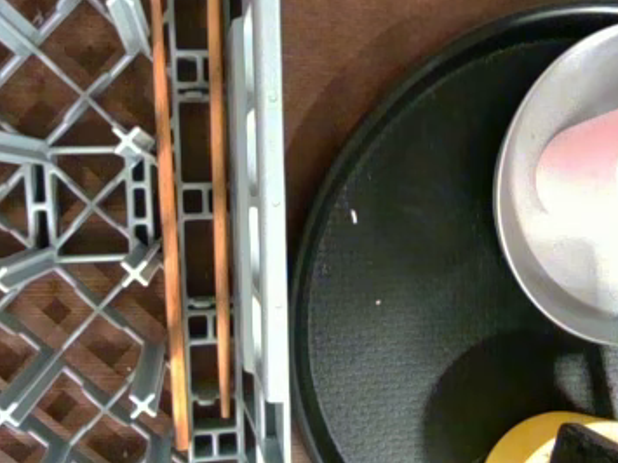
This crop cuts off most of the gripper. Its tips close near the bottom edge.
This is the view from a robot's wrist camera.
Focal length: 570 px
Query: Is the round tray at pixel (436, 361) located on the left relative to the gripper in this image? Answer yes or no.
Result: No.
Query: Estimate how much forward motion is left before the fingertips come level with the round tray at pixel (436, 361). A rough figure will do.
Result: 21 centimeters.
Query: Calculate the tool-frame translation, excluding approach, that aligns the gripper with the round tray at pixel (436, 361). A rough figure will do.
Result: Right 10 centimeters / down 13 centimeters.
